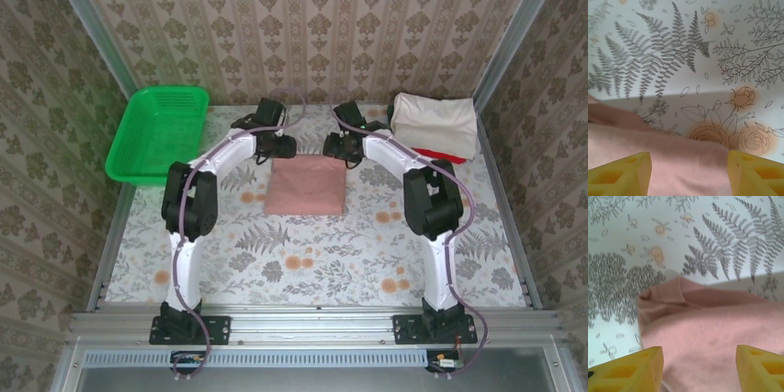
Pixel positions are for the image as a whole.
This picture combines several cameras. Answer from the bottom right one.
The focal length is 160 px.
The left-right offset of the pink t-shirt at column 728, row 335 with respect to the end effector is 1 inch to the right.
